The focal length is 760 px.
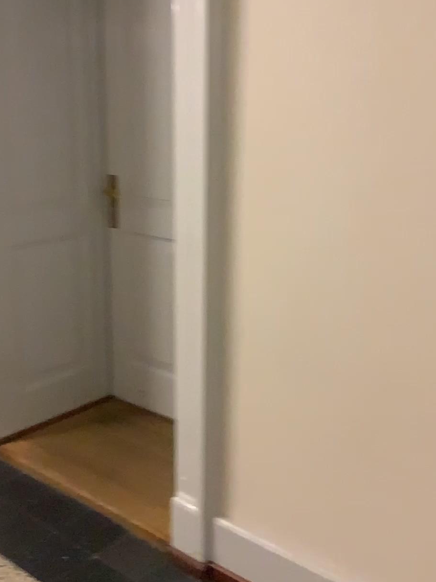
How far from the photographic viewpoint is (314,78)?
186 centimetres

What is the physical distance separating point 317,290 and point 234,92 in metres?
0.56

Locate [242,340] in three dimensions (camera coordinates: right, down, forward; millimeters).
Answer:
(67, 137, 2142)

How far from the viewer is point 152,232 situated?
3018mm

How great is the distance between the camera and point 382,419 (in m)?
1.92

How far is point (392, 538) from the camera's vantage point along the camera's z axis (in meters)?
1.98

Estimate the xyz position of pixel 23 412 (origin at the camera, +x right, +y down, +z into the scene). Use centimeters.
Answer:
(-83, 51, 325)

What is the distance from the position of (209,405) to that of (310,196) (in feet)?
2.32

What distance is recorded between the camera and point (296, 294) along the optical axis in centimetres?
201

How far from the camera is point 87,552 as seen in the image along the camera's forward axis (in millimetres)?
2484

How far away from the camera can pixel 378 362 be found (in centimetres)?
190

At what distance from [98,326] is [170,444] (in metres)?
0.71

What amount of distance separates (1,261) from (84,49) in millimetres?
950

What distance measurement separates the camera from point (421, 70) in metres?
1.68

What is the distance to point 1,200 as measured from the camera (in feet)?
9.72

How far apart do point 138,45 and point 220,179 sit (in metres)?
1.12

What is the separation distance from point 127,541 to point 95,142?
165 cm

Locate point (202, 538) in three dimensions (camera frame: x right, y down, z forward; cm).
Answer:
(-5, 76, 238)
